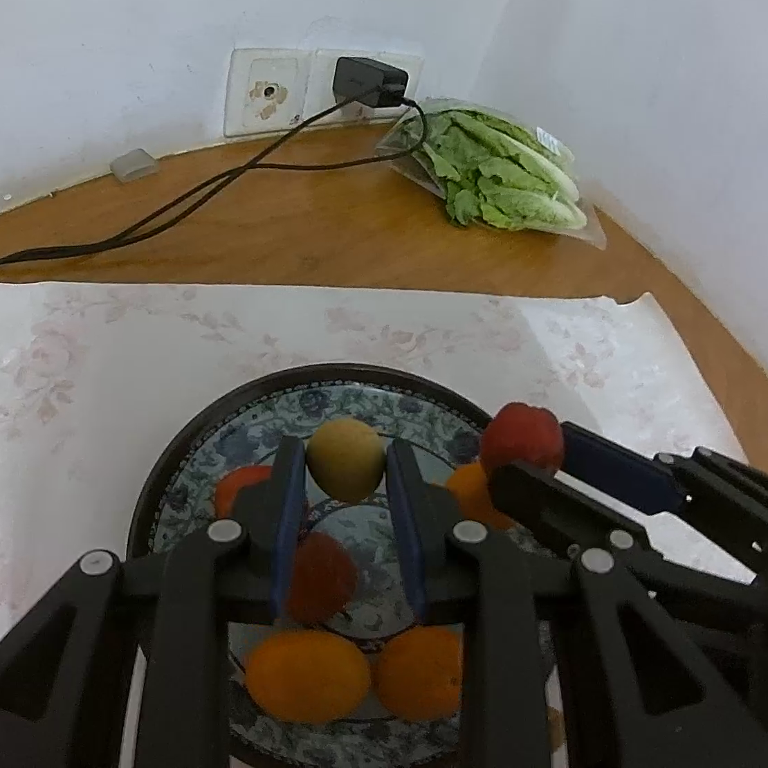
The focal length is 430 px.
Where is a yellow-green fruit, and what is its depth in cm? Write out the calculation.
Location: (346, 457)
Endpoints: (317, 428), (376, 487)
Span in the image = √((376 - 317)² + (487 - 428)²) = 83 px
True span ≈ 2.4 cm
Depth = focal length · true span / span in the image = 430 · 2.4 / 83 = 12.4 cm
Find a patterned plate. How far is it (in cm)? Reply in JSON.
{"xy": [192, 478], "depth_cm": 14.6}
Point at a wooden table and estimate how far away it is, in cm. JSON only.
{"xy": [288, 215], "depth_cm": 29.7}
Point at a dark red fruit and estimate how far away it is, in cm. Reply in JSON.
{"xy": [320, 575], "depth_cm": 11.9}
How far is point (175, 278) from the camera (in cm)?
23.4
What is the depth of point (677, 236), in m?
0.419
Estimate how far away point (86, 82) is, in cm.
22.6
